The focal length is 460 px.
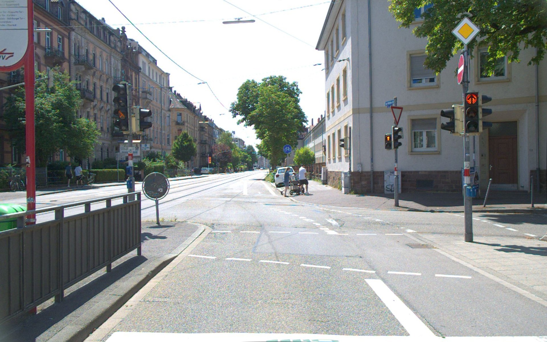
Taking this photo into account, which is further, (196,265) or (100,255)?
(196,265)

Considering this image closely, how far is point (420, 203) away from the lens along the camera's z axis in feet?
60.7

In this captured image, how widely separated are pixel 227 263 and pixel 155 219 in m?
6.45

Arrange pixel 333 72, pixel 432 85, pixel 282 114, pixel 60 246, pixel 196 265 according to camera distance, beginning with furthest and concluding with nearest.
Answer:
pixel 282 114 > pixel 333 72 > pixel 432 85 > pixel 196 265 > pixel 60 246

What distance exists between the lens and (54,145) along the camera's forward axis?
34.7 meters

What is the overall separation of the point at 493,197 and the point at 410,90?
21.2 ft

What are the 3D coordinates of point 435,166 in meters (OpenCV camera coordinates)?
(7.54, -0.09, 21.99)

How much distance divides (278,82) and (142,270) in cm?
5856

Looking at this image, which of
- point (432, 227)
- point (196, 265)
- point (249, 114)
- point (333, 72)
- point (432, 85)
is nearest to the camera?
point (196, 265)

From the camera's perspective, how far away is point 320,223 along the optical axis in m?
12.9

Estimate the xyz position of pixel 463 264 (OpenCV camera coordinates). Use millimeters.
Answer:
(3033, 1503, 7512)

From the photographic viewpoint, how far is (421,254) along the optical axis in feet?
27.4

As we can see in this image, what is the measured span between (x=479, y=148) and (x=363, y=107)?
5.73 metres

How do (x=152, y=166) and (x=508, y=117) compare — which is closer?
(x=508, y=117)

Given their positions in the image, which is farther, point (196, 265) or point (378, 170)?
point (378, 170)

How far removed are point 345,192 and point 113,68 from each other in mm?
50083

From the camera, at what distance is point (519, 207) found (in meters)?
15.6

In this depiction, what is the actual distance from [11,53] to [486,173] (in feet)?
69.1

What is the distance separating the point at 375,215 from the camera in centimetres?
1494

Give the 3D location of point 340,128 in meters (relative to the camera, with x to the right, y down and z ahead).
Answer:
(3.75, -2.27, 27.69)

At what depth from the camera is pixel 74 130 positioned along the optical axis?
120ft

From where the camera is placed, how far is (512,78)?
807 inches

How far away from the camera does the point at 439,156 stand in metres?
21.9
